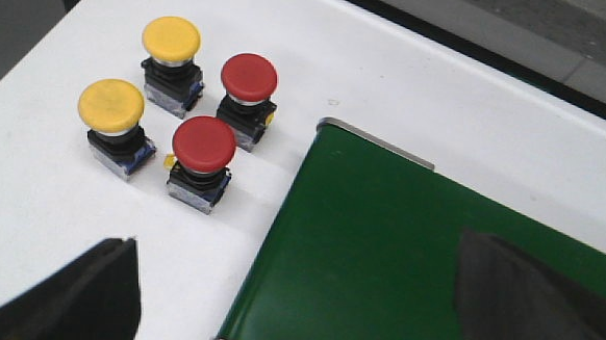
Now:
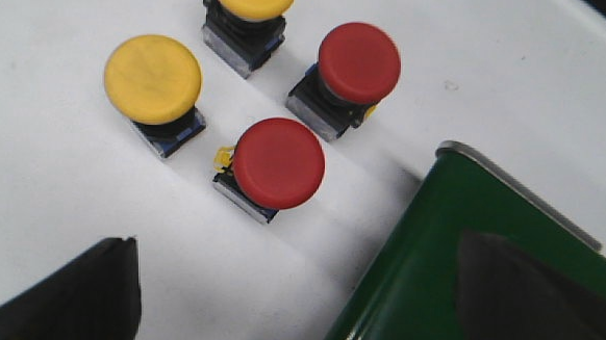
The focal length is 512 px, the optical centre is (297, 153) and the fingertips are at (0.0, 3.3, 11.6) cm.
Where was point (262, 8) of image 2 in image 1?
[179, 54]
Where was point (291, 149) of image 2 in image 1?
[210, 130]
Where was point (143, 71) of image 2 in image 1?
[104, 100]
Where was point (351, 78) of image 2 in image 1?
[244, 85]
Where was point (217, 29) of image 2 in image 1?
[153, 82]
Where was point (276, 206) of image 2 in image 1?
[208, 170]
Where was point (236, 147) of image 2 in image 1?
[174, 137]
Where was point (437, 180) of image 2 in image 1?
[318, 144]
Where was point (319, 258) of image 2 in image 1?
[256, 233]
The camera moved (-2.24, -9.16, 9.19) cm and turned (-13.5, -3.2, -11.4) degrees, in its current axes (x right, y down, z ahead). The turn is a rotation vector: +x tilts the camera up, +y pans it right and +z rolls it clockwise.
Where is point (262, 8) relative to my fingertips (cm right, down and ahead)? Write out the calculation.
Match in image 1: (179, 54)
Lens distortion: small
Without the rotation = (179, 54) rotated by (13.5, 3.2, 11.4) degrees = (236, -98)
Shift in y = -98 - 8 = -106 px
Pixels from centre = -98 - 153 = -251 px
Depth = (focal length · move down - pixels from centre · move ahead) / shift = (512 · (-9.16) - (-251) · 9.19) / (-106) = (-4689.92 - (-2306.69)) / (-106) = -2383.23 / (-106) = 22.5 cm
Right of the camera = (x - centre x) · depth / focal length = (262 - 297) · 22.5 / 512 = -1.5 cm
Down from the camera = (y - centre y) · depth / focal length = (8 - 153) · 22.5 / 512 = -6.4 cm
Offset = (right, down, depth) - fingertips = (-1.5, -6.4, 22.5) - (0.0, 3.3, 11.6) = (-1.5, -9.7, 10.9) cm
Between the fingers? no
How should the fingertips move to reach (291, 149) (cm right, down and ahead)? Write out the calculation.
Match in image 1: (210, 130)
Lens distortion: small
Without the rotation = (210, 130) rotated by (13.5, 3.2, 11.4) degrees = (255, -8)
Shift in y = -8 - 149 = -157 px
Pixels from centre = -8 - 153 = -161 px
Depth = (focal length · move down - pixels from centre · move ahead) / shift = (512 · (-9.16) - (-161) · 9.19) / (-157) = (-4689.92 - (-1479.59)) / (-157) = -3210.33 / (-157) = 20.4 cm
Right of the camera = (x - centre x) · depth / focal length = (291 - 297) · 20.4 / 512 = -0.2 cm
Down from the camera = (y - centre y) · depth / focal length = (149 - 153) · 20.4 / 512 = -0.2 cm
Offset = (right, down, depth) - fingertips = (-0.2, -0.2, 20.4) - (0.0, 3.3, 11.6) = (-0.2, -3.5, 8.8) cm
Between the fingers? no
